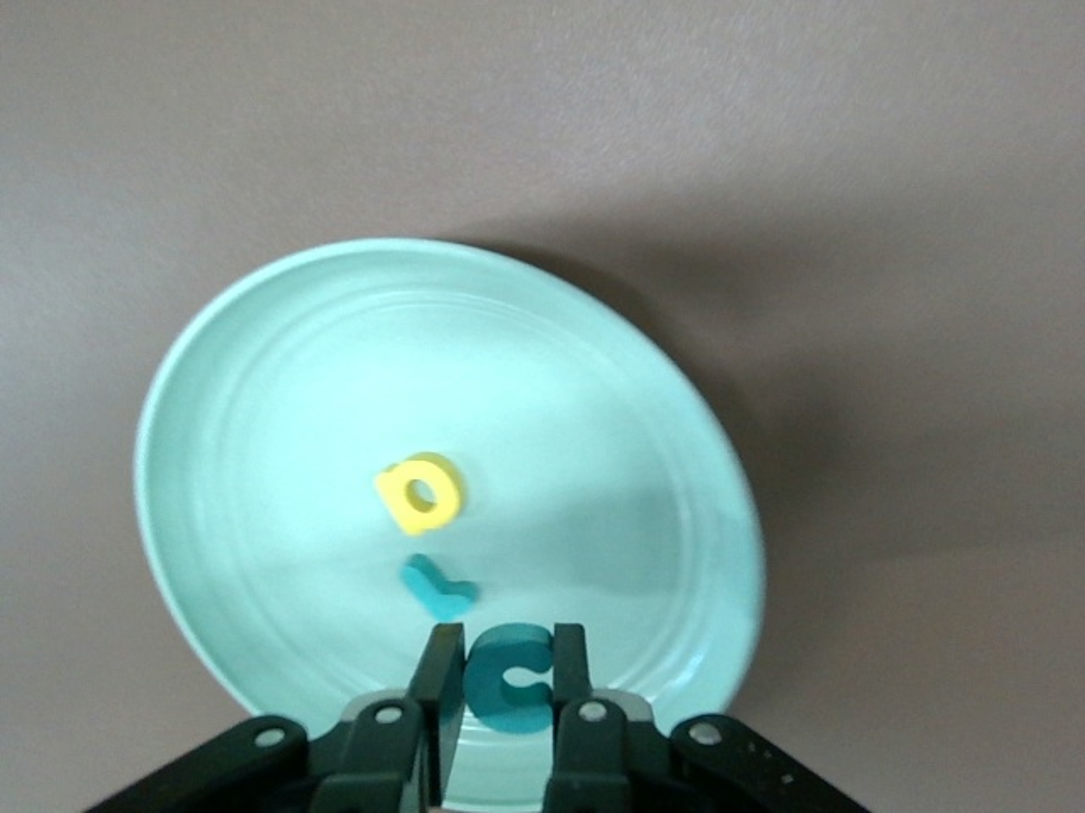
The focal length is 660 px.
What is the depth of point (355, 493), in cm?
22.1
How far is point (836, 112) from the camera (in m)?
0.165
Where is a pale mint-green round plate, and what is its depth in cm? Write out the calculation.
Location: (348, 359)
Edge pixels: (136, 488), (746, 483)
Apparent span = √((746 − 136)² + (488 − 483)²) = 610 px
True span ≈ 19.0 cm
Depth = focal length × true span / apparent span = 660 × 19.0 / 610 = 20.6 cm
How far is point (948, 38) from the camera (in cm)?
15.6
